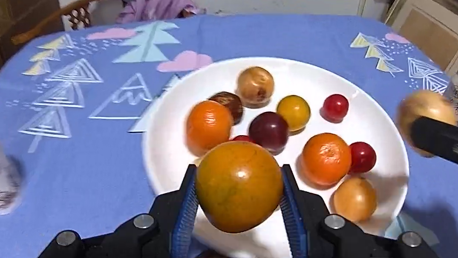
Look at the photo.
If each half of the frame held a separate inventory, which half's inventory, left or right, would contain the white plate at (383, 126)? right
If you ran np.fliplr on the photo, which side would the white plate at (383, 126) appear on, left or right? left
